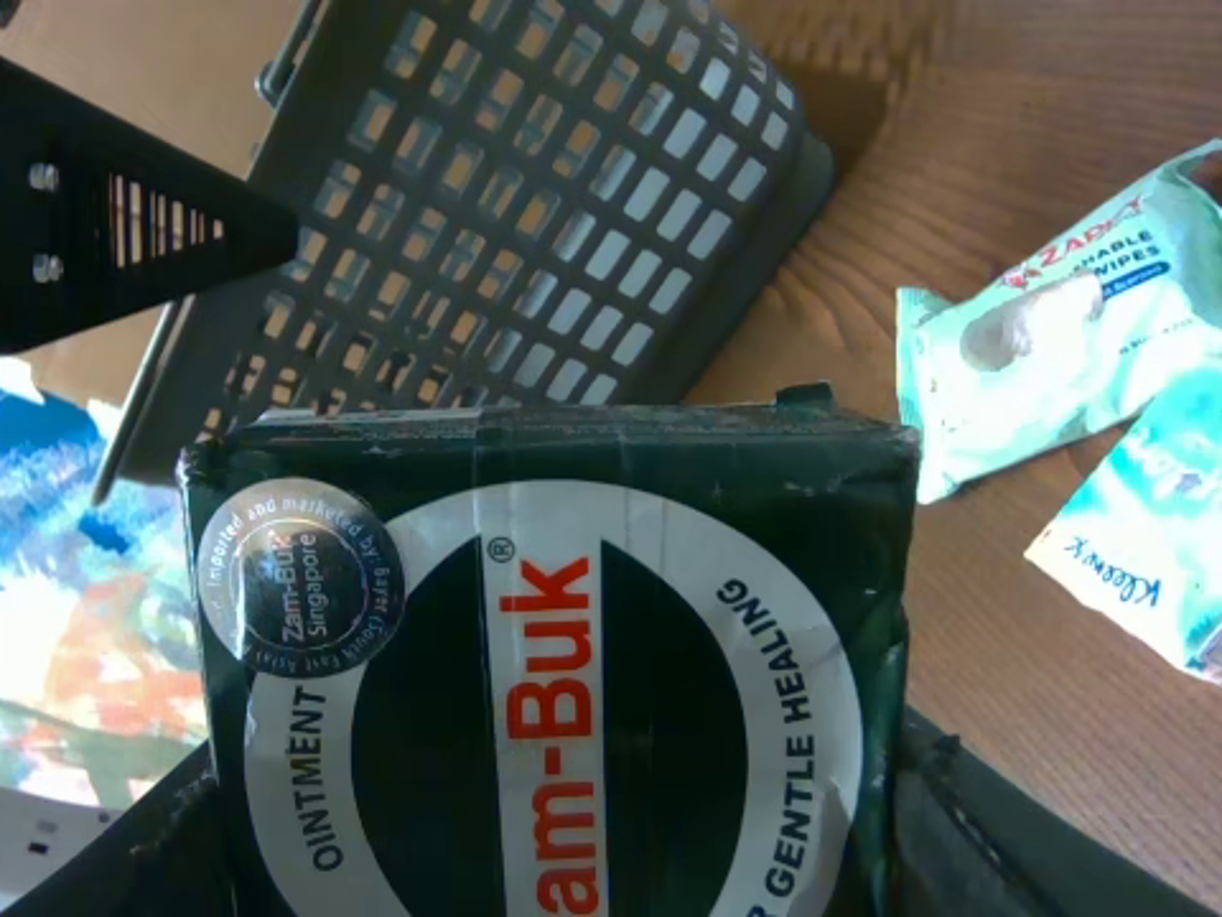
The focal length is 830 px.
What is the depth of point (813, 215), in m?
0.455
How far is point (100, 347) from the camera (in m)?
0.834
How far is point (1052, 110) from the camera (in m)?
0.341
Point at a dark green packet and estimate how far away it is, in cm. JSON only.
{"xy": [551, 620], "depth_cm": 7.1}
